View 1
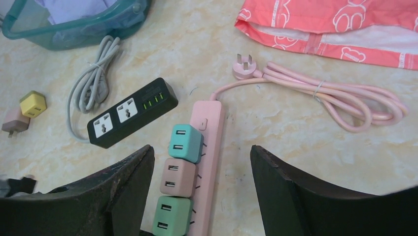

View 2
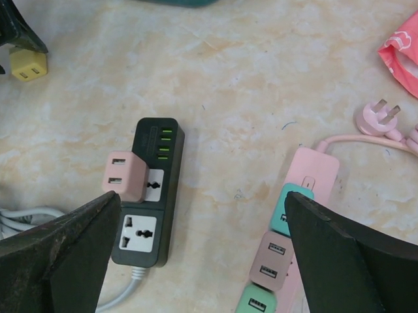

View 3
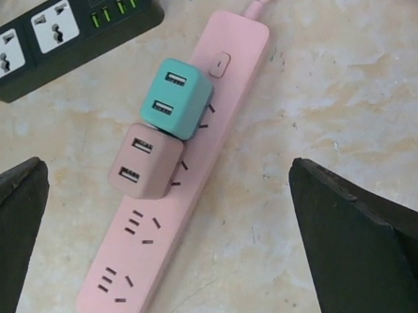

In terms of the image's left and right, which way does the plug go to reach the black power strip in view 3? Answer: left
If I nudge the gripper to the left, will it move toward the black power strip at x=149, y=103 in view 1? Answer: yes
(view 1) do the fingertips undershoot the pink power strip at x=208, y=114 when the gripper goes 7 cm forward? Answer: yes
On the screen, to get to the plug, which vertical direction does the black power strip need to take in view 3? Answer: down
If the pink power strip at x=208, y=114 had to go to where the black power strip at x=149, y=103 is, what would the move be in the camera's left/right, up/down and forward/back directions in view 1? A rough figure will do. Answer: left by 9 cm / up by 2 cm / forward by 4 cm
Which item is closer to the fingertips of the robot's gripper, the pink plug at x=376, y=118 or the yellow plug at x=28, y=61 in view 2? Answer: the pink plug
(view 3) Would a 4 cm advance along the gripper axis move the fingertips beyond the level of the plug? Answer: no
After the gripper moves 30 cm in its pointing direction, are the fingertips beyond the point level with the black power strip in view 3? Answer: yes
